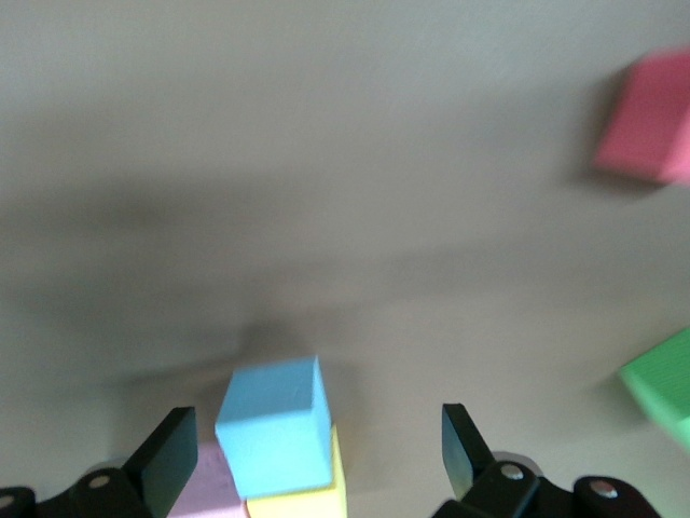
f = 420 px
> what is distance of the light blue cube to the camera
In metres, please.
0.234
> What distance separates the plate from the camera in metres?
Plate not visible
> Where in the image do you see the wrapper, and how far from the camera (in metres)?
Not in frame
